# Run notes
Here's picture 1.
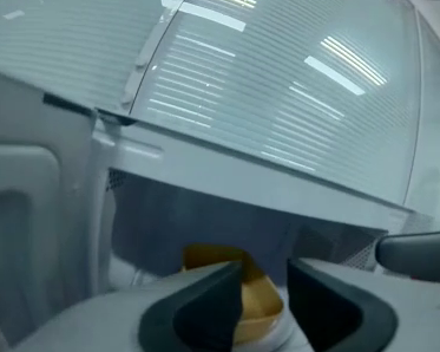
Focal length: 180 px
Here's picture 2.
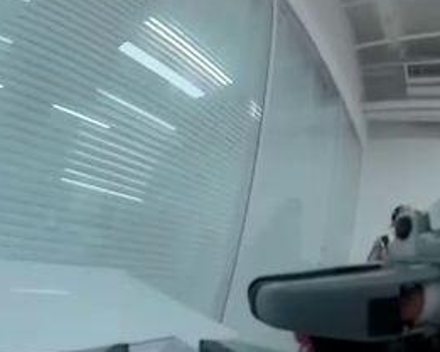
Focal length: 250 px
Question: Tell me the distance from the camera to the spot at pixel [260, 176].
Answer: 44.1 inches

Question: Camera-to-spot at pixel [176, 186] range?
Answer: 28.2 inches

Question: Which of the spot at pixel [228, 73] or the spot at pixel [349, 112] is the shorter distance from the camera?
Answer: the spot at pixel [228, 73]

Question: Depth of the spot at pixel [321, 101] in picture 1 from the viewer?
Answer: 18.4 inches

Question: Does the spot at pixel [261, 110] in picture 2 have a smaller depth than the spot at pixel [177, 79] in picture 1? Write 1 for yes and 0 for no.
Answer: 0

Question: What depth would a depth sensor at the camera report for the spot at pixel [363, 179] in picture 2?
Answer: 129.9 inches

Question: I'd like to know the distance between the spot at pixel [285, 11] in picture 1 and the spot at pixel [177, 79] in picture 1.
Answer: 16.6 inches

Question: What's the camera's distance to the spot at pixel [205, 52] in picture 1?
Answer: 16.4 inches

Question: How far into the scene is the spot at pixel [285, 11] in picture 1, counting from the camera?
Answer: 16.7 inches

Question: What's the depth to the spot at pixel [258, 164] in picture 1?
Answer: 5.0 inches

